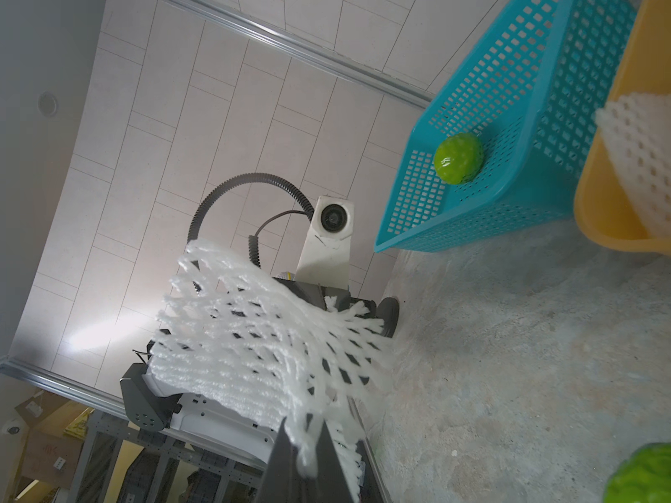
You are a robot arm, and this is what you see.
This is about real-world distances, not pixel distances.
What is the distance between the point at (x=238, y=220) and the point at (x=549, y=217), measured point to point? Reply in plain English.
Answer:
Approximately 0.672 m.
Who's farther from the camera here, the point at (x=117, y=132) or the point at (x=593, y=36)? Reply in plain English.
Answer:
Farther: the point at (x=117, y=132)
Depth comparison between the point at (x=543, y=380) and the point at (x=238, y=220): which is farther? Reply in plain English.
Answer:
The point at (x=238, y=220) is further.
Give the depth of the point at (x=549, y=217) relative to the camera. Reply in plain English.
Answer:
Looks like 0.315 m.
